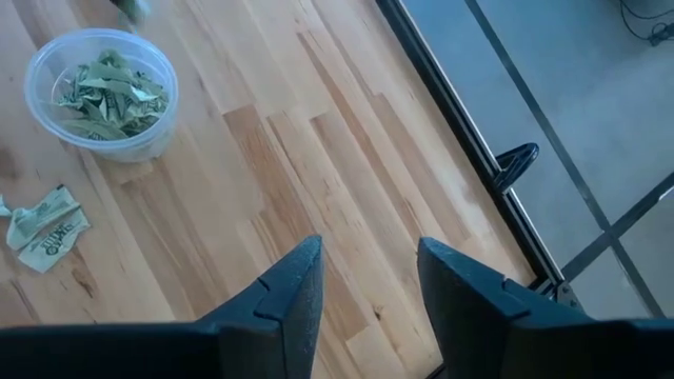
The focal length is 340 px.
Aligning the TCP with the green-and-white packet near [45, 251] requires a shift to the left.
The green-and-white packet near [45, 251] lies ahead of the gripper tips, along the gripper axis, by 16.9 centimetres.
